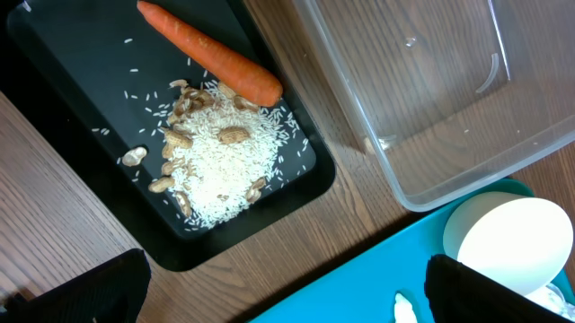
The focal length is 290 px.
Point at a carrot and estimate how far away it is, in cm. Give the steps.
Pixel: (254, 83)
Edges: (143, 16), (280, 98)
Size in pixels = √((280 − 143)² + (98 − 16)²) = 160 px
Real size ≈ 12.8 cm
Distance from the camera = focal length × real size ÷ size in pixels = 290 × 12.8 ÷ 160 = 23.2 cm
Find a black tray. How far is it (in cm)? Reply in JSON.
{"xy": [68, 34], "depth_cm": 24.1}
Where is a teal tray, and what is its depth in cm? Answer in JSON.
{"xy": [350, 296], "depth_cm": 34.5}
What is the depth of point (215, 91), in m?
0.26
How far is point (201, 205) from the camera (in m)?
0.29
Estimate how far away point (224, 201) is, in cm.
29.1
